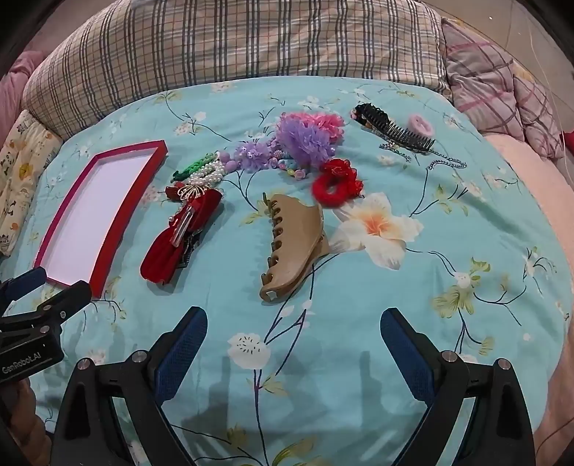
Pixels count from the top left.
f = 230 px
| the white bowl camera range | Not visible. |
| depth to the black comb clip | 31.9 centimetres. |
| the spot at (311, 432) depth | 11.2 centimetres. |
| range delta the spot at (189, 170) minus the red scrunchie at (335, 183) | 6.0 centimetres. |
